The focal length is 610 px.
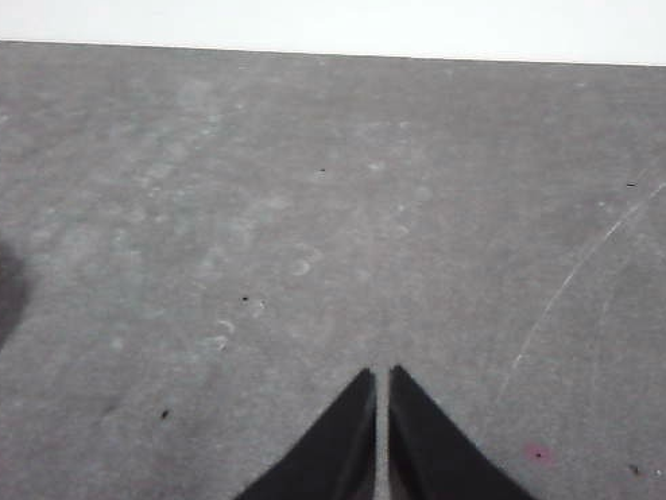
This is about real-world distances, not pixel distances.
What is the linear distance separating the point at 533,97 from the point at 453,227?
263mm

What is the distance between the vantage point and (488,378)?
28.2cm

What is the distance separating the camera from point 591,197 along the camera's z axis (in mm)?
422

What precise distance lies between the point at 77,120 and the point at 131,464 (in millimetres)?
388

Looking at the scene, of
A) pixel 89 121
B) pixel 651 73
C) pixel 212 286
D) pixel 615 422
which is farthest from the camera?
pixel 651 73

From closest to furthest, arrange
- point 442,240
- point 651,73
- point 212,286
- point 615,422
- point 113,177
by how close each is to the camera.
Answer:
point 615,422 < point 212,286 < point 442,240 < point 113,177 < point 651,73

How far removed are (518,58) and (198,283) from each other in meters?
0.500

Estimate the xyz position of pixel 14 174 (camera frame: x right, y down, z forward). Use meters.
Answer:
(-0.233, -0.056, 0.466)

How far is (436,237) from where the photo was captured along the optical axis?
0.383 meters

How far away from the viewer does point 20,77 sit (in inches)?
25.51

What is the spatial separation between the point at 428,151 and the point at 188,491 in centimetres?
33.2

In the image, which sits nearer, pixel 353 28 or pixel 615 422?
pixel 615 422

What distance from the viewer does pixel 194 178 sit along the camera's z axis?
45.7cm

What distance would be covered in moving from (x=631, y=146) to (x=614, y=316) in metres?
0.234

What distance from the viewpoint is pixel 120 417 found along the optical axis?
0.270 metres

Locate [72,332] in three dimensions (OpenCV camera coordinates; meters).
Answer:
(-0.130, 0.041, 0.317)

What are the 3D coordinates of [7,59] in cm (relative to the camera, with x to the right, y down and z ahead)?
(-35.6, -20.9, 69.6)

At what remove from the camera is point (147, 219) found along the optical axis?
1.342 feet

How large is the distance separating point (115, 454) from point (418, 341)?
144 millimetres

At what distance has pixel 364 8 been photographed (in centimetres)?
67.5

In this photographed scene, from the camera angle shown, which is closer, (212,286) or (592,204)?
(212,286)

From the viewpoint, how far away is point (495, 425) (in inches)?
10.20
